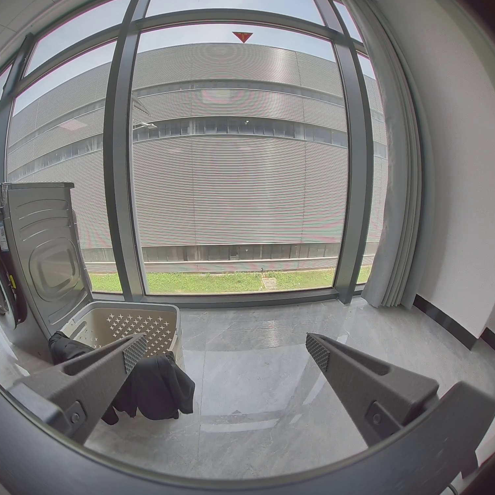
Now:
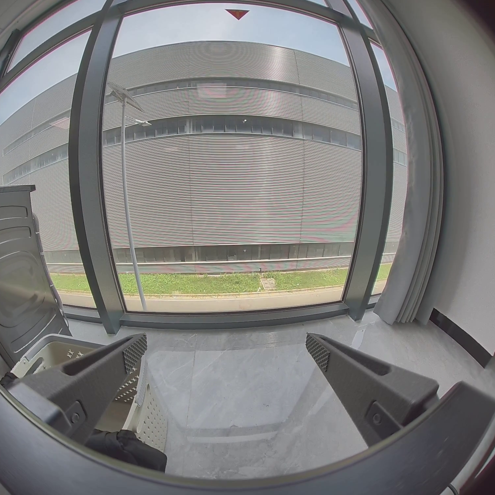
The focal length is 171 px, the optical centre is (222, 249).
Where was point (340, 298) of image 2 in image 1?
[331, 285]
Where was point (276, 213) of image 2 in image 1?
[274, 211]
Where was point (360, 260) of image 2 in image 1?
[346, 252]
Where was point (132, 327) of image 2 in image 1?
hidden
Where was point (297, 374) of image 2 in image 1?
[291, 342]
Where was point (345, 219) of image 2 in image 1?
[333, 216]
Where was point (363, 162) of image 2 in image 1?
[350, 168]
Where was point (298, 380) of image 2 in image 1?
[292, 346]
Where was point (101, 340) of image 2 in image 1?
hidden
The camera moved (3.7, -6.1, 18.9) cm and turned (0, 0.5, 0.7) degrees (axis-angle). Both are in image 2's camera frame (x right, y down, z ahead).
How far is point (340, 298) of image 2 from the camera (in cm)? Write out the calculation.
In image 1: (331, 285)
Lens distortion: too large to triangulate
Depth ≈ 99.0 cm
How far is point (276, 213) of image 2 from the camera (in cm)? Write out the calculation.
In image 1: (274, 211)
Lens distortion: small
Without the rotation = (274, 211) rotated by (0, -0.5, -0.7) degrees = (272, 210)
Shift in x = 272 - 276 = -4 px, too small to triangulate
Depth ≈ 80.8 cm
